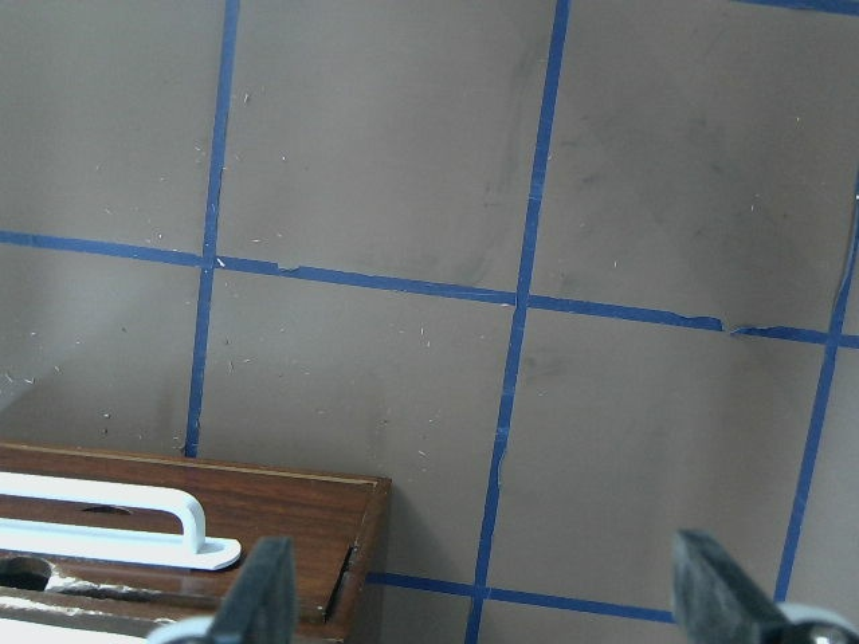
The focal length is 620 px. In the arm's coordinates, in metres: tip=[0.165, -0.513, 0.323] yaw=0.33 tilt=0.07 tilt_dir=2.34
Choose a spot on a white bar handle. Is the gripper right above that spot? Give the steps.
White bar handle: at (189, 549)
Where the gripper would land: (463, 381)
Error right in the picture ~ -0.164 m
Error up in the picture ~ -0.080 m
Picture right, in the arm's axes = (cos(yaw), sin(yaw)) = (cos(0.33), sin(0.33)) = (0.946, 0.324)
Picture up, in the arm's axes = (-sin(yaw), cos(yaw)) = (-0.324, 0.946)
Move = error right * picture right + error up * picture up = -0.164 * (0.946, 0.324) + (-0.080) * (-0.324, 0.946) = (-0.129, -0.129) m
Target = tip + move = (0.165, -0.513) + (-0.129, -0.129) = (0.036, -0.642) m
Length of the move = sqrt((-0.129)**2 + (-0.129)**2) = 0.182 m
Lined up (within 0.02 m)? 0.182 >= 0.02, so no
